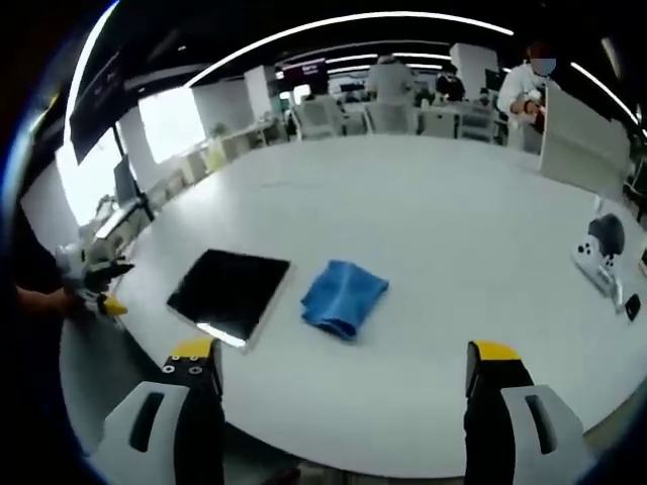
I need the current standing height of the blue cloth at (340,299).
In this pose, the height of the blue cloth at (340,299) is 0.032 metres.
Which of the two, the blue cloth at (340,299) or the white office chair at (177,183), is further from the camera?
Depth comparison of the blue cloth at (340,299) and the white office chair at (177,183): the farther is the white office chair.
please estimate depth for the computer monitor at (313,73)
Along the camera's viewing axis, the computer monitor at (313,73) is 2.140 metres out.
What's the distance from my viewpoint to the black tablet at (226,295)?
The black tablet at (226,295) appears at a camera distance of 0.302 metres.
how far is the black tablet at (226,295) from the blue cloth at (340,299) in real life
Going straight from the blue cloth at (340,299) to the black tablet at (226,295) covers 0.186 metres.
